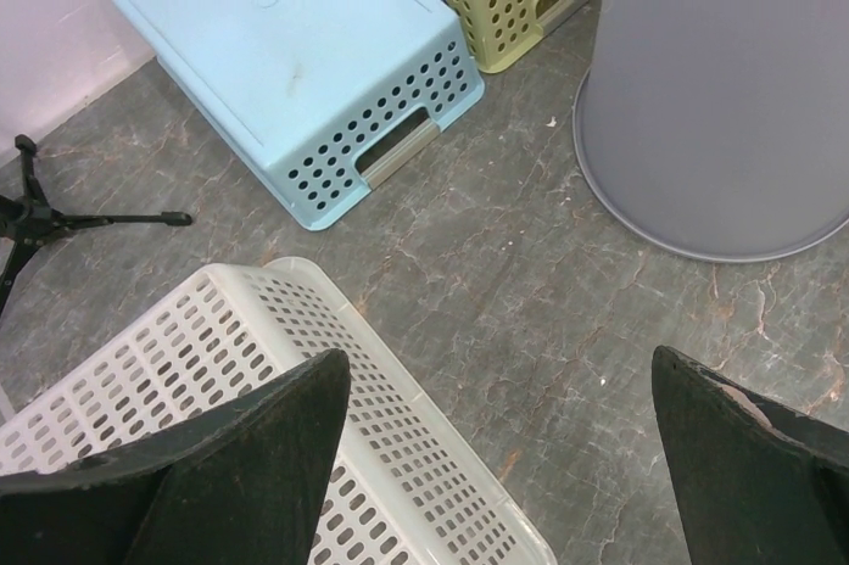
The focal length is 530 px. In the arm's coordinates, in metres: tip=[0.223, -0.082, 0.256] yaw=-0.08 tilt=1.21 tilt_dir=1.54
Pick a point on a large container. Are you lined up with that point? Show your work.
Large container: at (752, 102)
Going straight down, the gripper lands at: (547, 428)
Gap right in the picture ≈ 0.118 m
Gap up in the picture ≈ 0.143 m
Picture right, in the arm's axes = (cos(yaw), sin(yaw)) = (cos(-0.08), sin(-0.08)) = (0.997, -0.080)
Picture up, in the arm's axes = (-sin(yaw), cos(yaw)) = (0.080, 0.997)
Move = gap right · picture right + gap up · picture up = 0.118 · (0.997, -0.080) + 0.143 · (0.080, 0.997) = (0.129, 0.133) m
Goal = tip + move = (0.223, -0.082) + (0.129, 0.133) = (0.352, 0.051) m
Length of the move = √(0.129² + 0.133²) = 0.185 m
Lined up (within 0.02 m)? 0.185 ≥ 0.02, so no
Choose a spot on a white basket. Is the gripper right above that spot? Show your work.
White basket: at (425, 522)
Going straight down, the gripper lands at: (547, 428)
Gap right in the picture ≈ -0.063 m
Gap up in the picture ≈ -0.056 m
Picture right, in the arm's axes = (cos(yaw), sin(yaw)) = (cos(-0.08), sin(-0.08)) = (0.997, -0.080)
Picture up, in the arm's axes = (-sin(yaw), cos(yaw)) = (0.080, 0.997)
Move = gap right · picture right + gap up · picture up = -0.063 · (0.997, -0.080) + (-0.056) · (0.080, 0.997) = (-0.067, -0.051) m
Goal = tip + move = (0.223, -0.082) + (-0.067, -0.051) = (0.156, -0.133) m
Length of the move = √((-0.067)² + (-0.051)²) = 0.084 m
Lined up (within 0.02 m)? 0.084 ≥ 0.02, so no
